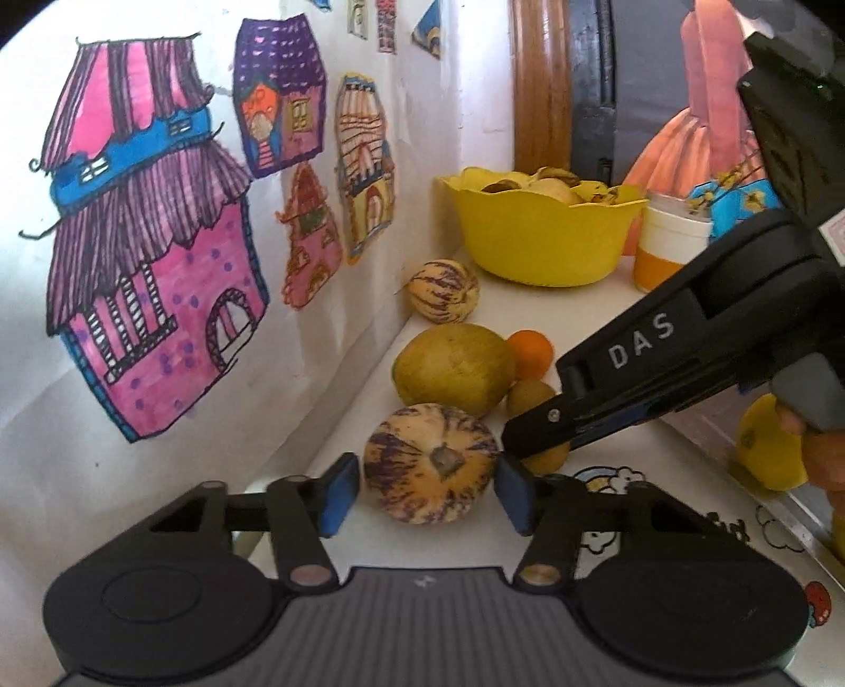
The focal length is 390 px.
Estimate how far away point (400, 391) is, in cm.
19.7
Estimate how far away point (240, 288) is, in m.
0.119
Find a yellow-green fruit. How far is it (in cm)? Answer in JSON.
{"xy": [462, 365], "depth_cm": 18.6}
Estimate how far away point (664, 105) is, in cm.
49.9
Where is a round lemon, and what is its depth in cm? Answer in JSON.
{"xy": [755, 449], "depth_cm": 14.0}
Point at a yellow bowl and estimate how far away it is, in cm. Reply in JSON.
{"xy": [520, 234], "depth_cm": 31.7}
